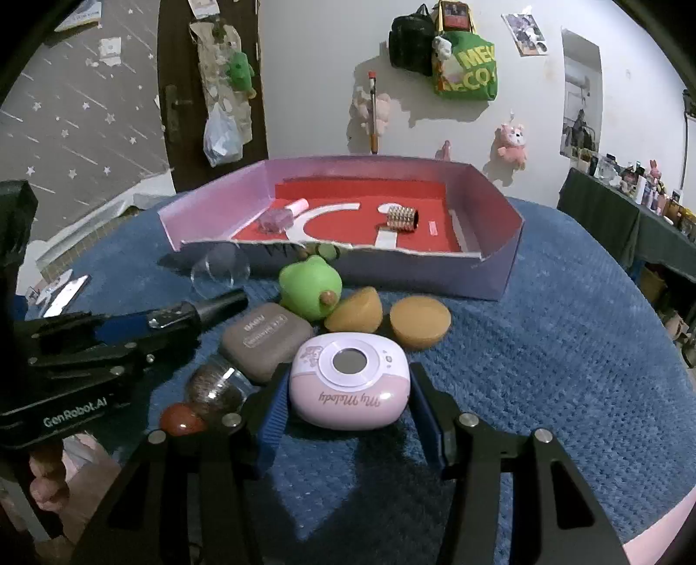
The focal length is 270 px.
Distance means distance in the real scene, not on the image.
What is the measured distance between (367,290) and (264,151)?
5.383ft

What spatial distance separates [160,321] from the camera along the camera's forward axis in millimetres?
144

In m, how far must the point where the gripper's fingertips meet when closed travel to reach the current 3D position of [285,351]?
0.040

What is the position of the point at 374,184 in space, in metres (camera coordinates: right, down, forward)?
(0.037, -0.169, 0.355)

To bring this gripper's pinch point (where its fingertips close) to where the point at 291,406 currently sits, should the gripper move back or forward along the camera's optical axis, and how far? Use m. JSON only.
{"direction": "back", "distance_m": 0.018}

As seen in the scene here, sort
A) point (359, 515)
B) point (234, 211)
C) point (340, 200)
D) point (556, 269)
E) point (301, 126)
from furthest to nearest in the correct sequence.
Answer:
point (301, 126) > point (340, 200) > point (234, 211) > point (556, 269) > point (359, 515)

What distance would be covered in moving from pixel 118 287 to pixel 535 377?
1.360ft

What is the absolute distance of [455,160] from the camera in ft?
4.053

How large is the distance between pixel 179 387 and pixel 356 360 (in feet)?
0.391

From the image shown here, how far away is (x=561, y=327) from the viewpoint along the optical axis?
0.524 ft

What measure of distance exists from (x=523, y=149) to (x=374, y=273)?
1.447m

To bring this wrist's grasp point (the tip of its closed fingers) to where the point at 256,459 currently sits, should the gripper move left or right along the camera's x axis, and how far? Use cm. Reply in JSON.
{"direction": "left", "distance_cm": 2.8}

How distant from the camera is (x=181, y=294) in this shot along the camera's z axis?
21.6cm

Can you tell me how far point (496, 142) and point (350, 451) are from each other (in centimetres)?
157.6

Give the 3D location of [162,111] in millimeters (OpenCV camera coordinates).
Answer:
(-700, -718, 624)

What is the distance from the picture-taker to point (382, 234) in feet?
0.920

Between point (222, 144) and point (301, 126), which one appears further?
point (301, 126)

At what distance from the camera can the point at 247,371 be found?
0.135 m

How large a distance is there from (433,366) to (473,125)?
1.481 meters

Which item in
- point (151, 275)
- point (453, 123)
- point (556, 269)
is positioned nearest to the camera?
point (556, 269)

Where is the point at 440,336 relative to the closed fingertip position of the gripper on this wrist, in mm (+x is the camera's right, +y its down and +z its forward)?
(53, -16, 21)

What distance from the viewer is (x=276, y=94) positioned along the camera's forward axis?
1.186m

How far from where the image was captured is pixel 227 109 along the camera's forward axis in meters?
0.931

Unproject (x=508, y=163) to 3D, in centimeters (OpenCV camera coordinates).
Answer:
(88.7, -77.3, 114.1)

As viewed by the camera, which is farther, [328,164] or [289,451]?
[328,164]

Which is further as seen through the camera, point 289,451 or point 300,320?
point 300,320

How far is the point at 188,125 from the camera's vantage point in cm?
78.4
